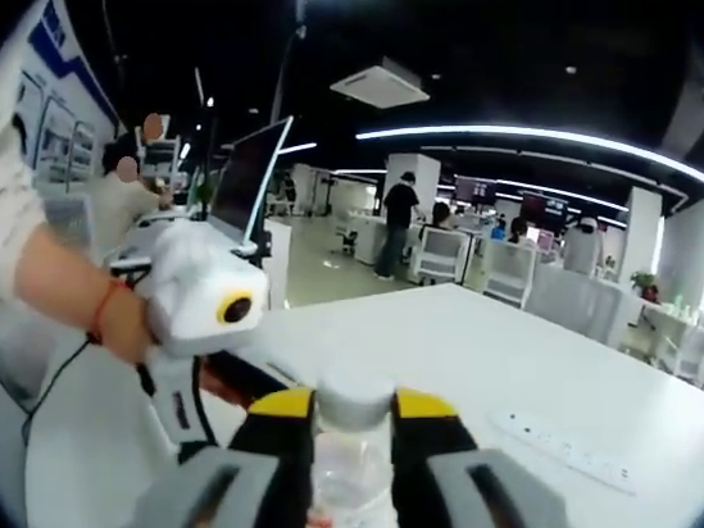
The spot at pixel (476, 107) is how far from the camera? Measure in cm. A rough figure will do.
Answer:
Depth: 306 centimetres.
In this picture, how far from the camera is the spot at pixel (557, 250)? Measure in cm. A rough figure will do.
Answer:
Close to 238 centimetres.
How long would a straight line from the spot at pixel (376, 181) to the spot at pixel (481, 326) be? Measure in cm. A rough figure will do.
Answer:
Estimated: 578 centimetres.
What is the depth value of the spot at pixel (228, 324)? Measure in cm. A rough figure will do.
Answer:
Roughly 16 centimetres from the viewpoint.
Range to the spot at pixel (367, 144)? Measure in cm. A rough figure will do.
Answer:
Close to 573 centimetres.
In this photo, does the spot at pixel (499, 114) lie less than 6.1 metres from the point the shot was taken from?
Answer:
yes
